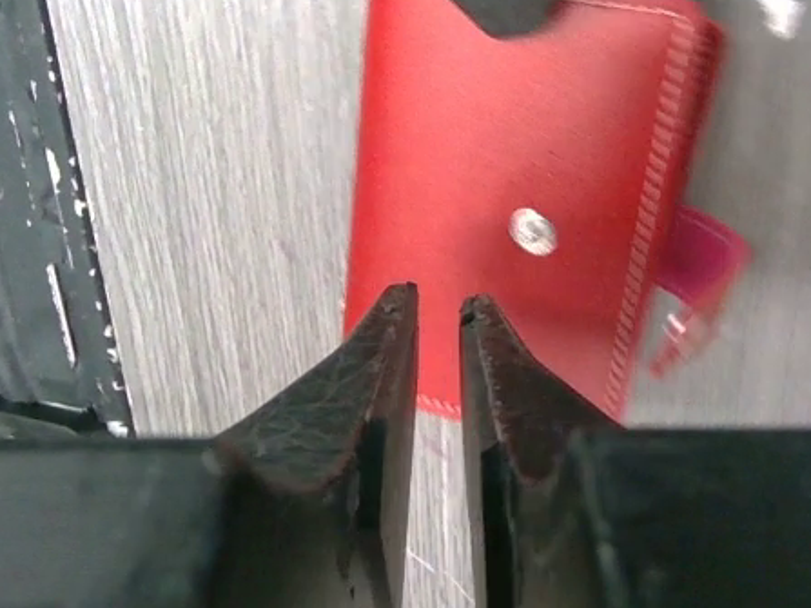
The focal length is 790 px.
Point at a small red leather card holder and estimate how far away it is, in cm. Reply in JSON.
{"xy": [527, 133], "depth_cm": 16.0}
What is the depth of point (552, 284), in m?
0.169
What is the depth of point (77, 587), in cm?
3.1
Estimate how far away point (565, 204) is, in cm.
16.2
